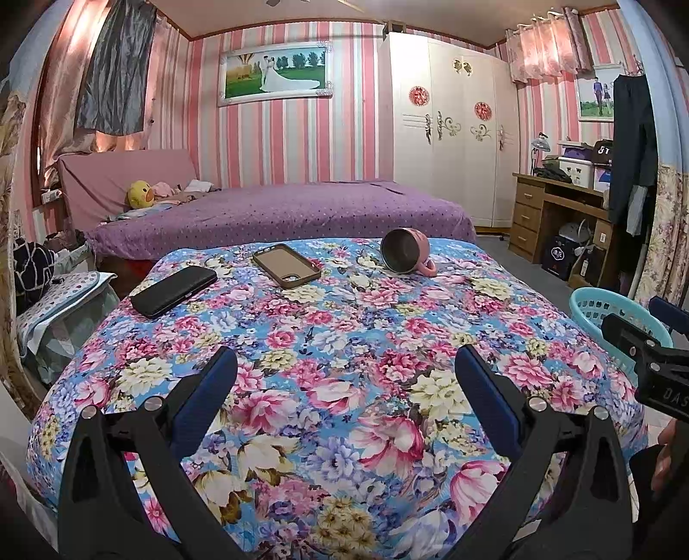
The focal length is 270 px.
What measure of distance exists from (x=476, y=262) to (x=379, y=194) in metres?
1.095

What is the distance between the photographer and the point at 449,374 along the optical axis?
0.752 ft

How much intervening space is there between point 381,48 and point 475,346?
3192 mm

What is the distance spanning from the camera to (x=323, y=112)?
101.54 inches

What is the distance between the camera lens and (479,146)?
229.0 cm

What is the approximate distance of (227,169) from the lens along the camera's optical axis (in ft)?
8.863

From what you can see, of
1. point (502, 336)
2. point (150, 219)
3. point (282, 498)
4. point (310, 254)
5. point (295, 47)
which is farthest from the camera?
point (295, 47)

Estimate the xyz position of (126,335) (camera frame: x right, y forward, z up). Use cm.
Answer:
(-28.9, 25.9, -8.2)

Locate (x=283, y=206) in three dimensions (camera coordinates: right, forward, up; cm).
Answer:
(-28.1, 117.5, 30.9)

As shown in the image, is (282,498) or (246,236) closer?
(282,498)

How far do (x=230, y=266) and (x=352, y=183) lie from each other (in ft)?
6.808

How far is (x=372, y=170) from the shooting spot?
9.526 ft

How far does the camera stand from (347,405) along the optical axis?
7.85 inches

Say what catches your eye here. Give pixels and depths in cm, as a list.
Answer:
- couple (270, 77): 231.9 cm
- yellow duck plush toy (140, 194): 142.2 cm
- purple dotted cover (280, 211): 111.4 cm
- white wardrobe (452, 129): 221.3 cm

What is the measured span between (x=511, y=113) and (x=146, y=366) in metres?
3.447

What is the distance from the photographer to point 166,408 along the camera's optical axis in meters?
0.060

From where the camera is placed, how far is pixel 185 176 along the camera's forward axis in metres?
2.382

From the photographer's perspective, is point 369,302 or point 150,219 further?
point 150,219
